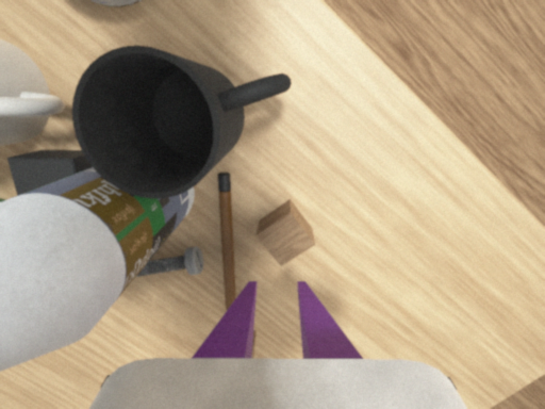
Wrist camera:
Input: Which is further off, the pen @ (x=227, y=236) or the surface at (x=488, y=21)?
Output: the surface at (x=488, y=21)
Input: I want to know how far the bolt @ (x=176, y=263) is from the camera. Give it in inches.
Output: 10.2 in
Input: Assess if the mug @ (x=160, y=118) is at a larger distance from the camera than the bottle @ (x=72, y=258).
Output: yes
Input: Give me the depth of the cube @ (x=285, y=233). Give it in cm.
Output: 23.0 cm
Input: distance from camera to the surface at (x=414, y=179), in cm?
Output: 24.4 cm
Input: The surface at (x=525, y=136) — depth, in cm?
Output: 81.0 cm
